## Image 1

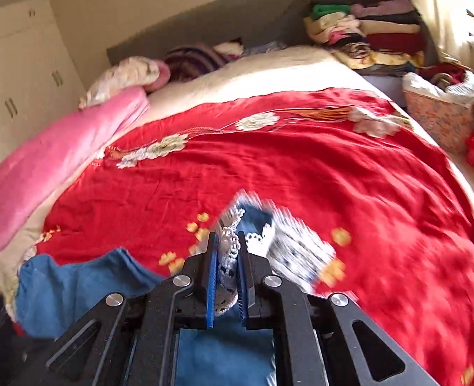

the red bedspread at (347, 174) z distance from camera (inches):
11
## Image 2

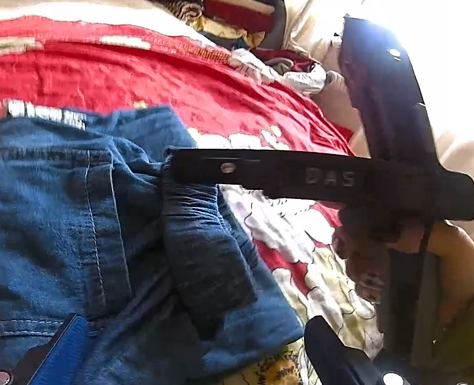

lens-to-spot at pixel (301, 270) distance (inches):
9
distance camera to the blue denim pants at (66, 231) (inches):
4
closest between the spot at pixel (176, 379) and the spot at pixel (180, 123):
spot at pixel (176, 379)
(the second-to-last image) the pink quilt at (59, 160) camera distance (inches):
25
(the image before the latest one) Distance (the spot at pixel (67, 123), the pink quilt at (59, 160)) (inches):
11
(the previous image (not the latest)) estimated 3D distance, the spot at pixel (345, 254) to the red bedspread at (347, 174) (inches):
5
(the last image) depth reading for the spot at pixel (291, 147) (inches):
15
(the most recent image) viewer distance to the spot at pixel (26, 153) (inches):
5
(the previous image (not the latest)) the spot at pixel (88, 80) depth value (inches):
82
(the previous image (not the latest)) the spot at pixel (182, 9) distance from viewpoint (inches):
60
